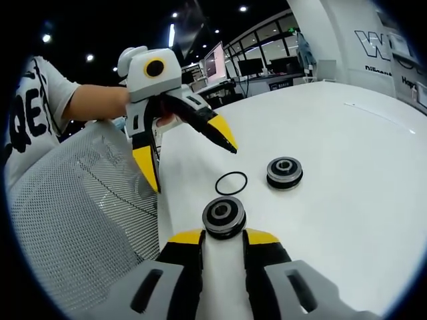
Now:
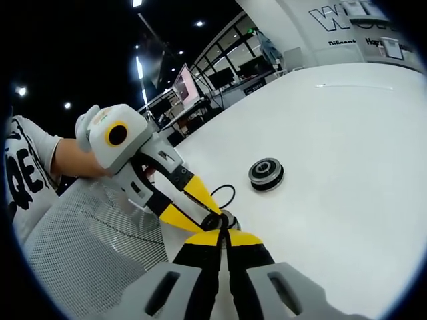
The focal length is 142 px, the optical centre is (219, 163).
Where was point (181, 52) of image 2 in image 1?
[217, 31]
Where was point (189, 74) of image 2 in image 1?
[222, 53]
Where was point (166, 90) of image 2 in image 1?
[192, 64]
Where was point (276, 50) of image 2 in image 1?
[312, 56]
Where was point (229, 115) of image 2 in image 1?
[254, 103]
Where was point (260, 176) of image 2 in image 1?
[279, 173]
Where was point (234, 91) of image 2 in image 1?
[260, 83]
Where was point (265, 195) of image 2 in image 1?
[280, 193]
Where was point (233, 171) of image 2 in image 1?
[248, 161]
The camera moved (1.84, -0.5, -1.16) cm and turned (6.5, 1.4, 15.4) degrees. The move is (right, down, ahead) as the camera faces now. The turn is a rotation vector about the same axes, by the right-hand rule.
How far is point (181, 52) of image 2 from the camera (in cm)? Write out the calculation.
Match in image 1: (217, 31)
Lens distortion: too large to triangulate
Estimated depth ~ 310.6 cm
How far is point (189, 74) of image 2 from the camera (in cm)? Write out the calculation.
Match in image 1: (222, 53)
Lens distortion: too large to triangulate
Estimated depth ~ 65.4 cm
